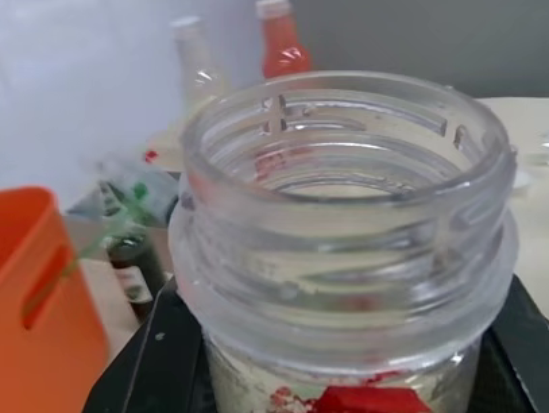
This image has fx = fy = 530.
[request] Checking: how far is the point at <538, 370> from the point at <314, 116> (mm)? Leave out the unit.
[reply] 43
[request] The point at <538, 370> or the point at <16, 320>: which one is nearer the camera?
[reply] point at <538, 370>
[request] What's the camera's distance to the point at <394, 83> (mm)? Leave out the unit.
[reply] 73
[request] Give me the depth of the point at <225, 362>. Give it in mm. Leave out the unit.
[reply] 63
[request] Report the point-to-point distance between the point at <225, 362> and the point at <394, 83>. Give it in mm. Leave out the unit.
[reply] 43
